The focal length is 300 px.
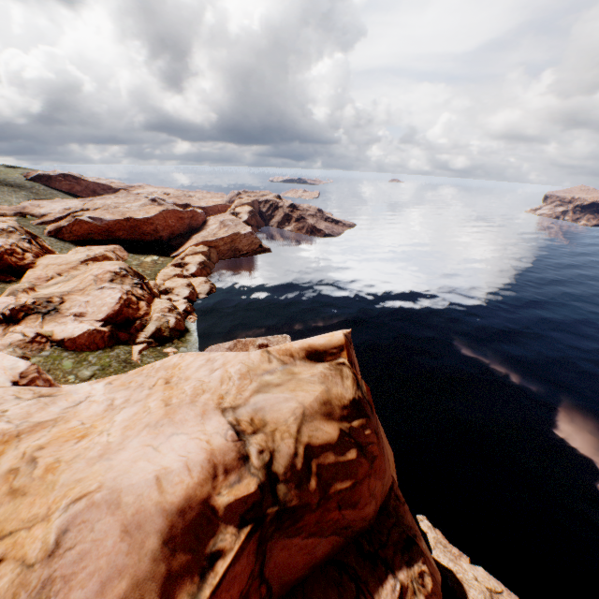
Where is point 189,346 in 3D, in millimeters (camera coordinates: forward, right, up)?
(46219, -16971, -7294)

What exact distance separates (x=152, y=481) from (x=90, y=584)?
84.8 inches

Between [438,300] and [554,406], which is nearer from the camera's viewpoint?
[554,406]

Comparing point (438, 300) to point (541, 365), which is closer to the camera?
point (541, 365)

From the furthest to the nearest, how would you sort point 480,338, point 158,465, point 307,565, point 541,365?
1. point 480,338
2. point 541,365
3. point 307,565
4. point 158,465

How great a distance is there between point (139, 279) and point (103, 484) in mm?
51605

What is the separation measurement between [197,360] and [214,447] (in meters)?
4.98

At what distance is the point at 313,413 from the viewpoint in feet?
39.4

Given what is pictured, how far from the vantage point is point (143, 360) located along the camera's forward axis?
40.2 m

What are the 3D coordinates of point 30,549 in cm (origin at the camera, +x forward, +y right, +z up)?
(653, -586, -546)

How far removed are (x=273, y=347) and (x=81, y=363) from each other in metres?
34.2

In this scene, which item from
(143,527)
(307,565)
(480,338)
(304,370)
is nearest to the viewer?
(143,527)

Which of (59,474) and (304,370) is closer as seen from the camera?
(59,474)

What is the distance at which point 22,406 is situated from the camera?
10352 millimetres

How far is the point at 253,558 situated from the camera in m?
8.49

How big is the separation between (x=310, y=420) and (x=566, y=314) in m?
74.5

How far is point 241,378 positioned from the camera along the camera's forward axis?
12750 millimetres

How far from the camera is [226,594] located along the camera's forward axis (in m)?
7.61

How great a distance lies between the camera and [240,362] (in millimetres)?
13359

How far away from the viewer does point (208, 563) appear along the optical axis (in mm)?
7617

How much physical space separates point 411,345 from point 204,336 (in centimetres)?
3426

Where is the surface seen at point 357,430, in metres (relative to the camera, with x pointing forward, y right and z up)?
(12.32, 2.41, -5.41)

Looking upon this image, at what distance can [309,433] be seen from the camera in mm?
11367
